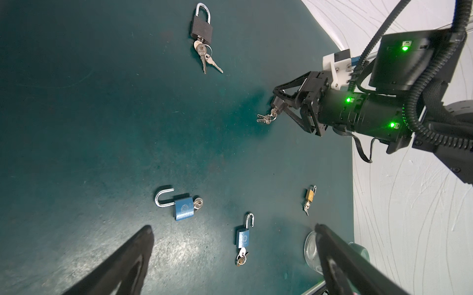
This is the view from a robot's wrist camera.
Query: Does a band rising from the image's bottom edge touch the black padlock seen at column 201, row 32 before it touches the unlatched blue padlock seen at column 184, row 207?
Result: no
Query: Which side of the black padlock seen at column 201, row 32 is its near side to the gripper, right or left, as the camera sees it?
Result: right
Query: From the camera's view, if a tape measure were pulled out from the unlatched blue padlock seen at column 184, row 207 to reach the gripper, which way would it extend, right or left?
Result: right
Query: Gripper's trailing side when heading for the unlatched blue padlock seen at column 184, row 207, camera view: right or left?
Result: right
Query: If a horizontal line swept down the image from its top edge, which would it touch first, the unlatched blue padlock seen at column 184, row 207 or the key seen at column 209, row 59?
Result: the key
